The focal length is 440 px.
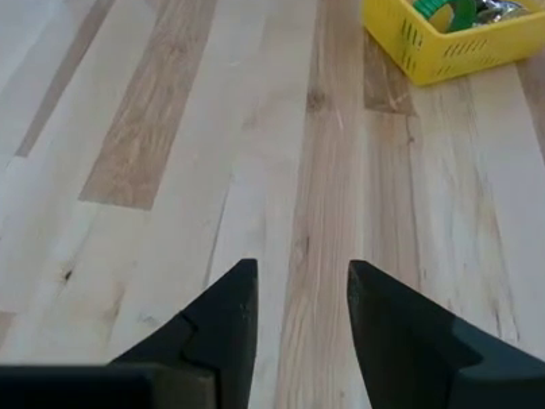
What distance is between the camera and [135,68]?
33.7 cm

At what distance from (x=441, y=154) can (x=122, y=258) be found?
0.742 ft

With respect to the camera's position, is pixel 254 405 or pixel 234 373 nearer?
pixel 234 373

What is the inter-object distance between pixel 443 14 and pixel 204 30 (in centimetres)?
19.4

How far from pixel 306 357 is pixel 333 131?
161 millimetres

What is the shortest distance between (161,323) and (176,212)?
6.9cm

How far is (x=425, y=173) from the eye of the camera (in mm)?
303

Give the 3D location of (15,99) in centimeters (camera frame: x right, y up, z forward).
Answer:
(-18.4, 7.5, 30.8)

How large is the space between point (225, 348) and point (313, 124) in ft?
0.886

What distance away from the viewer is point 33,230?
253 millimetres

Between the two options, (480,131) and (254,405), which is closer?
(254,405)

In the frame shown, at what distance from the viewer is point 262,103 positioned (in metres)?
0.328

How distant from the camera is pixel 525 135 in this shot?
0.333 metres

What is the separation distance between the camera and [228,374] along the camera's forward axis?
0.218ft

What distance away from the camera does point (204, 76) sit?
1.109 feet

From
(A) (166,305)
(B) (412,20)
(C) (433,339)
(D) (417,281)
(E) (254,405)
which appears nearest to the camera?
(C) (433,339)

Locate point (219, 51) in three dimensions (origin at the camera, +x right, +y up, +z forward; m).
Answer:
(-0.044, 0.124, 0.356)

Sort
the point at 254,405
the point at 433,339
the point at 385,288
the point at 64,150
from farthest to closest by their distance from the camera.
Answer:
the point at 64,150 → the point at 254,405 → the point at 385,288 → the point at 433,339

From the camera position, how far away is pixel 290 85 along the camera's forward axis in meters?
0.341

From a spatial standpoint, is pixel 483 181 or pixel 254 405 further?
pixel 483 181

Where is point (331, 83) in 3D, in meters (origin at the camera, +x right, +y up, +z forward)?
(0.046, 0.096, 0.346)

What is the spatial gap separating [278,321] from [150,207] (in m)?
0.105

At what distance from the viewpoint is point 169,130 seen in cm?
30.5
